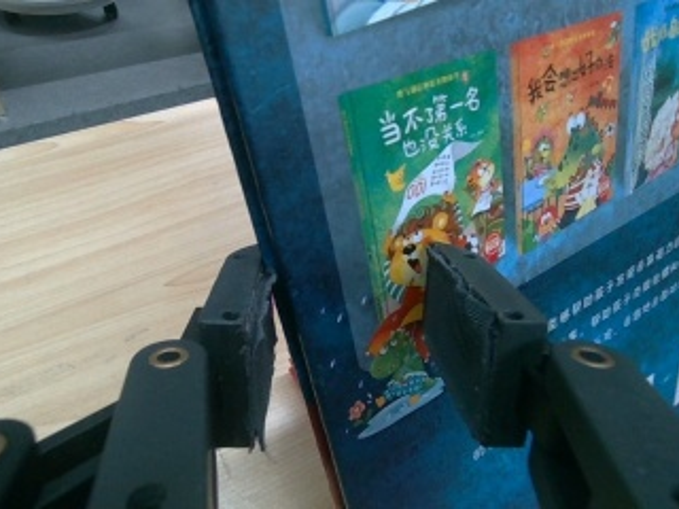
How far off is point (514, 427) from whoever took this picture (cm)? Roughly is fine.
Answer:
From the viewpoint of this photo, point (514, 427) is 8 centimeters away.
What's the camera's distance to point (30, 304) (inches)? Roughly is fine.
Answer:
Point (30, 304) is at a depth of 10 inches.
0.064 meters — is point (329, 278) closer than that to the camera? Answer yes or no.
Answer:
No.
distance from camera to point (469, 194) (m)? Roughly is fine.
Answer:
From the viewpoint of this photo, point (469, 194) is 0.10 meters away.
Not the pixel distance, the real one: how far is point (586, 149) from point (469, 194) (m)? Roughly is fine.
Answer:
The 3D distance between point (586, 149) and point (469, 194) comes to 0.05 meters.
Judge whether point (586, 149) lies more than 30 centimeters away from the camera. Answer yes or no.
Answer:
No.
